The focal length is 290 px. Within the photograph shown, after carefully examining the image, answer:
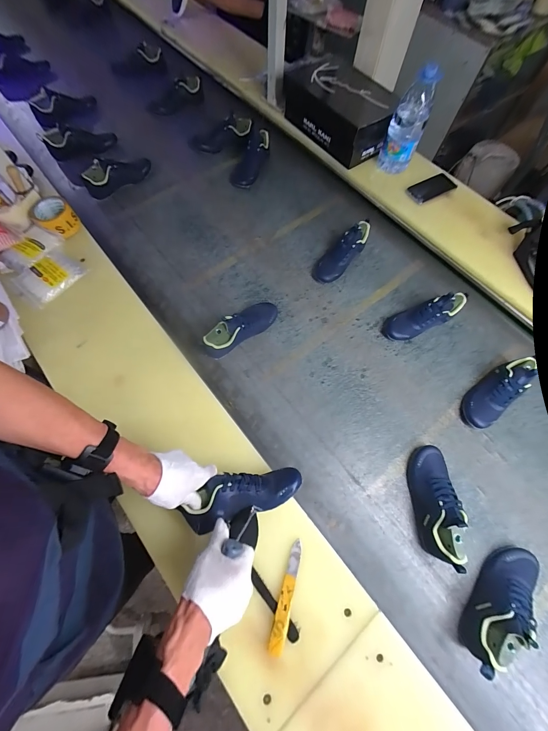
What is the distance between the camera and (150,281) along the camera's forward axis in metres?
0.82

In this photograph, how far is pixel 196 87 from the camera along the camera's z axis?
1108 mm

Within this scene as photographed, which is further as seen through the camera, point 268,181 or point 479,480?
point 268,181

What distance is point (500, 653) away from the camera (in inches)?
19.26

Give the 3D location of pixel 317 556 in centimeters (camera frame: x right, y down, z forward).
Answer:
(8.0, 35.3, 53.9)

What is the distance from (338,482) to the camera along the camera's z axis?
644 millimetres

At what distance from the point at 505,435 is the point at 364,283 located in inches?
20.83

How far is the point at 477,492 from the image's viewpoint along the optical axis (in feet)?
2.14

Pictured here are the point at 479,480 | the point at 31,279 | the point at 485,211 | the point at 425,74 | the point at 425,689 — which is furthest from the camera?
the point at 485,211

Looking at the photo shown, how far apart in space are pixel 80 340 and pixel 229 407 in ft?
1.32

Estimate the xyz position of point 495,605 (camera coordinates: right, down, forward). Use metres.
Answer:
(0.408, 0.442, 0.534)

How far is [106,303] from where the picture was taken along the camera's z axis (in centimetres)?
75.2

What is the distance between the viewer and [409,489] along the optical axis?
0.64m

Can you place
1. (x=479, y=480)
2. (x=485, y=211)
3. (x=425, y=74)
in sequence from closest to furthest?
1. (x=479, y=480)
2. (x=425, y=74)
3. (x=485, y=211)

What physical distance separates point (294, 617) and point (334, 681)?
108 mm

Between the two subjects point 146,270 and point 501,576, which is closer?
point 501,576

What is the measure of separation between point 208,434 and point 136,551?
0.31 meters

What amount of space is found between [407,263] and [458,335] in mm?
273

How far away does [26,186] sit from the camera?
77.6 centimetres

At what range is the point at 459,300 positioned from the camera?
779 millimetres

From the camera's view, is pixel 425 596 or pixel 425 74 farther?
pixel 425 74

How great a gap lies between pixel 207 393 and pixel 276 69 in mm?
1220

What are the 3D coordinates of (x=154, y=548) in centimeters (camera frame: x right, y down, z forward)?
(-22.2, 33.9, 53.8)
